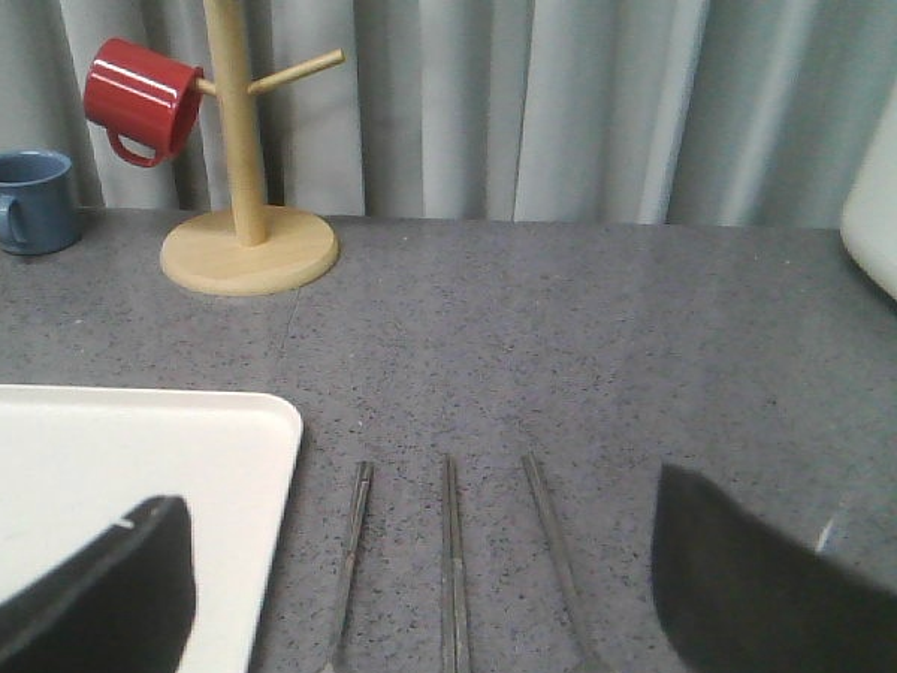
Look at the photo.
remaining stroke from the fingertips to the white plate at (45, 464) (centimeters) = 27
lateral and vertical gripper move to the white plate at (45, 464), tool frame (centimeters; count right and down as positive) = [-21, 14]
